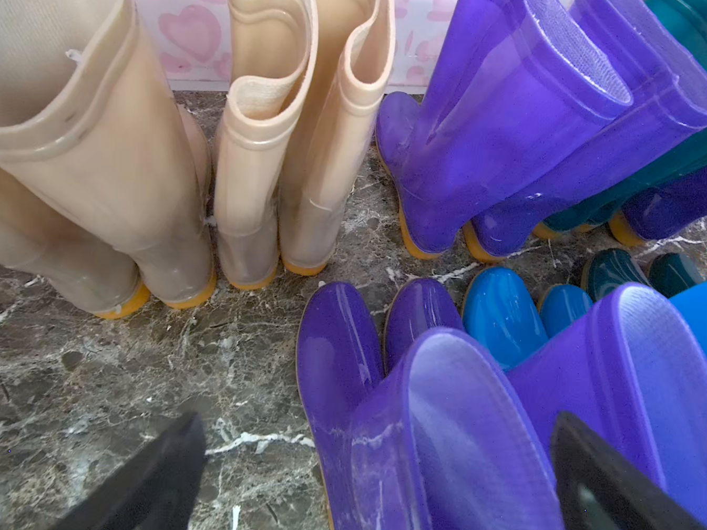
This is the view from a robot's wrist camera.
> gripper pushed 10 inches where it points... still short of the purple rain boot located at <525, 91>? (yes/no)
No.
> According to the camera on the gripper, do we move up or down to point at the purple rain boot located at <525, 91>?
Up.
> Give the lateral move that would center the gripper on the purple rain boot located at <525, 91>.
4.0 inches to the right.
